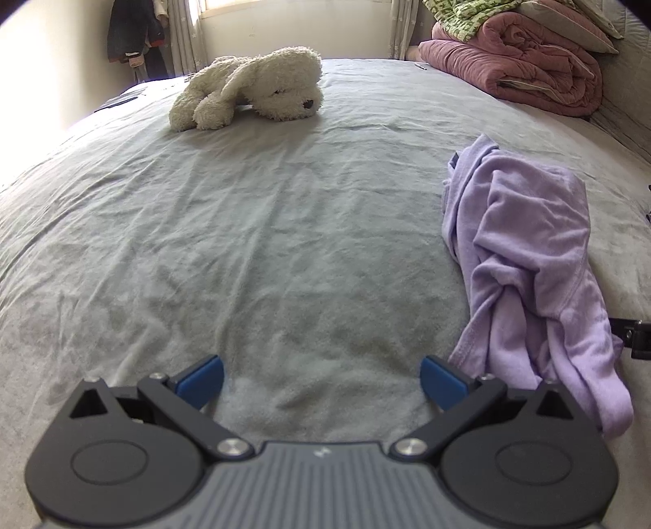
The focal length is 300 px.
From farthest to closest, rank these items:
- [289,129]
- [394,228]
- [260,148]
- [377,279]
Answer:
1. [289,129]
2. [260,148]
3. [394,228]
4. [377,279]

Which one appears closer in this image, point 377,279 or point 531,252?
point 531,252

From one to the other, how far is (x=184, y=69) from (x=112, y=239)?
237.2 cm

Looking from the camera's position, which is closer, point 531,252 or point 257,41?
point 531,252

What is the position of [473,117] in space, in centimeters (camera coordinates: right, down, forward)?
(27.0, -30.0, 42.9)

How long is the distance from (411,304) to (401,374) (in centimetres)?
4.5

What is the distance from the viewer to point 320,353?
0.478ft

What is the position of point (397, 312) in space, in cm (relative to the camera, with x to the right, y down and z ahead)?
(4.1, 1.4, 16.2)

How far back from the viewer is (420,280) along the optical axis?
178mm

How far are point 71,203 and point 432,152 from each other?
459 millimetres

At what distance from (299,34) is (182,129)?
2.044 m

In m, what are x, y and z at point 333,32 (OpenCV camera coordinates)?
(0.089, -1.877, 1.660)

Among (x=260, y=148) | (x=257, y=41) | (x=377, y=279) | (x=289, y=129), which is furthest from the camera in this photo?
(x=257, y=41)

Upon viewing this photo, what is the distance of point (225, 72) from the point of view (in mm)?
407

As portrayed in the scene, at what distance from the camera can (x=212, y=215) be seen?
0.763 ft

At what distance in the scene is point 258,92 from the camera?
1.236 ft

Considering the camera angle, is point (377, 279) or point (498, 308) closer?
point (498, 308)

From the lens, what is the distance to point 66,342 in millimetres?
148

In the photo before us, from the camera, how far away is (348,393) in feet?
0.429

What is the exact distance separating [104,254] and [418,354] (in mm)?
247

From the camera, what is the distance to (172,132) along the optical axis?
0.421 metres

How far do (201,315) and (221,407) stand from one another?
5.9 cm

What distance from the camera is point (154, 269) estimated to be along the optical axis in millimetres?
191
